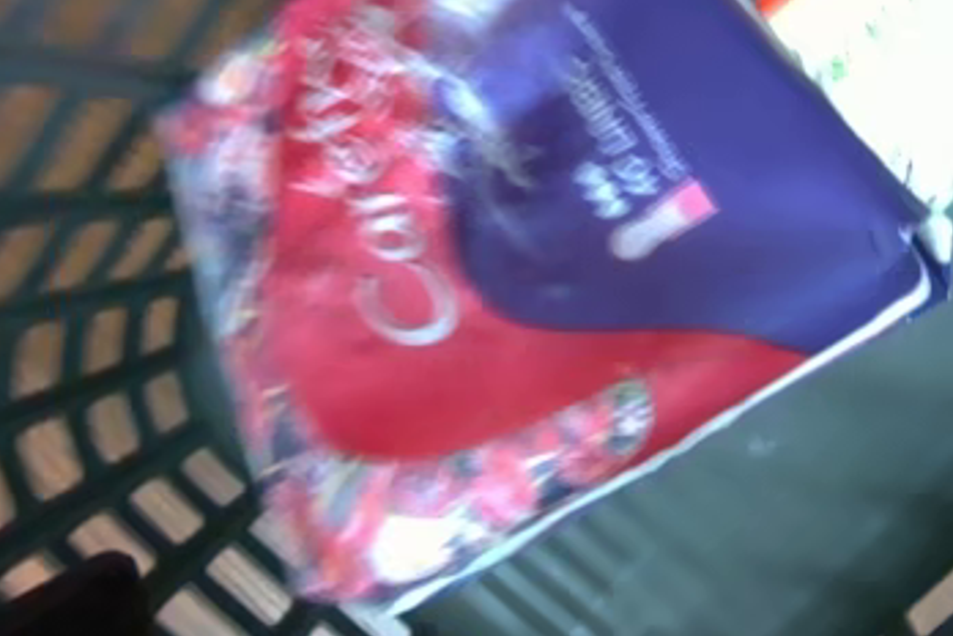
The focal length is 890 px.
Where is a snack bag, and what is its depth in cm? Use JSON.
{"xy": [549, 226], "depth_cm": 15.3}
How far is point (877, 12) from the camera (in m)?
0.241
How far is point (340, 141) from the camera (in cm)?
17.2
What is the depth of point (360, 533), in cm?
14.9
